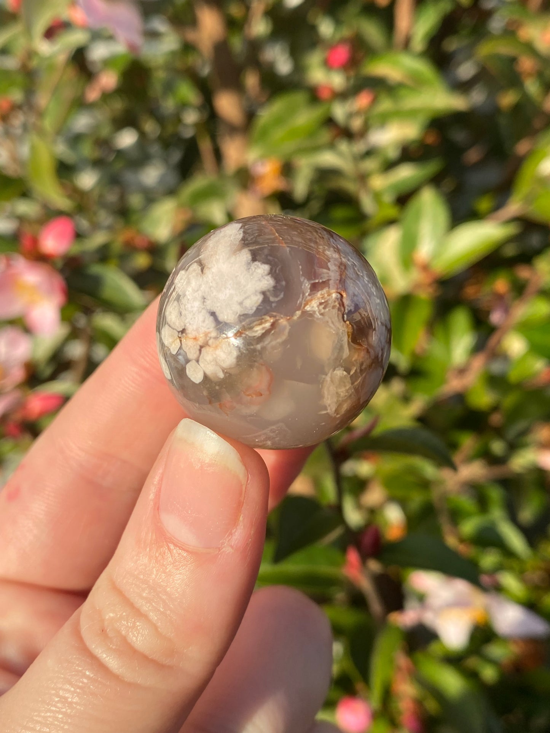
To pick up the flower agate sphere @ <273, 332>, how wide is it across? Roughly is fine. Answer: 3 centimetres.
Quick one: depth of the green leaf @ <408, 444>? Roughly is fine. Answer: 14 centimetres.
